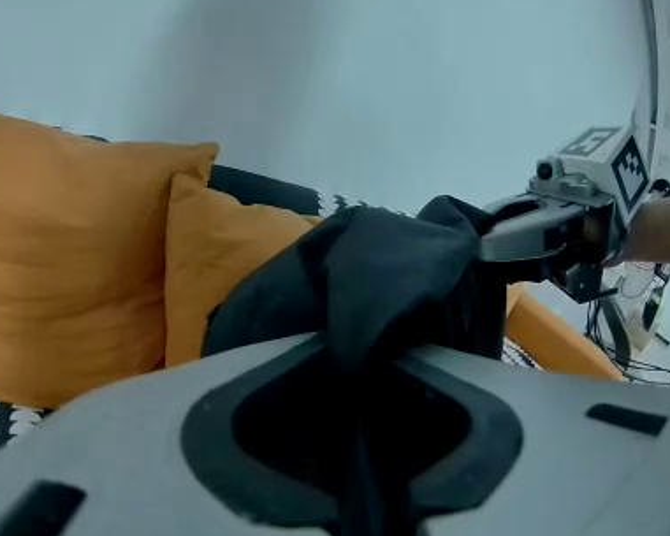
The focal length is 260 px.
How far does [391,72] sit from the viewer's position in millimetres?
431

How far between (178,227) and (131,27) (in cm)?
31.9

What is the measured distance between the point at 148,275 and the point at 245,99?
0.306 meters

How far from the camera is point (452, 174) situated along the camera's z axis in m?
0.672

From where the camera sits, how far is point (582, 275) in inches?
8.19

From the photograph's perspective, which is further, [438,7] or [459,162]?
[459,162]

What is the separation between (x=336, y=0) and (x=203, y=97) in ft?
0.941

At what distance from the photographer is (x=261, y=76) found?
348 millimetres

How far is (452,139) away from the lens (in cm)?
60.0

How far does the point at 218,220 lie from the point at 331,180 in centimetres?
32.2

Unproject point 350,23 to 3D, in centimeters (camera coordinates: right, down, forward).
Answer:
(2.7, -42.6, 34.2)

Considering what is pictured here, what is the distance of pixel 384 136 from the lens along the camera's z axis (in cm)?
51.3

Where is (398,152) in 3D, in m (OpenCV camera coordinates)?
(0.146, -0.260, 0.552)

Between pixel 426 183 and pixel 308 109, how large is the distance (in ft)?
1.235

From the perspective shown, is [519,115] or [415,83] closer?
[415,83]

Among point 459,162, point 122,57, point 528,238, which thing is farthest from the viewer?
point 459,162

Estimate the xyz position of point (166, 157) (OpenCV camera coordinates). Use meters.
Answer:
(-0.189, -0.114, 0.248)

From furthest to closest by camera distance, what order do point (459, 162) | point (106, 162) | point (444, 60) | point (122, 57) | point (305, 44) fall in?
point (459, 162) > point (444, 60) > point (305, 44) > point (122, 57) > point (106, 162)

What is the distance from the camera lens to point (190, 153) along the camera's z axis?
0.267 metres

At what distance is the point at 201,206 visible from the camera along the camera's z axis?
250 millimetres

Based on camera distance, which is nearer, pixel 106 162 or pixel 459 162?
pixel 106 162

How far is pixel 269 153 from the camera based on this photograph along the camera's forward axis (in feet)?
1.435

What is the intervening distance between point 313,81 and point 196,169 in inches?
10.75
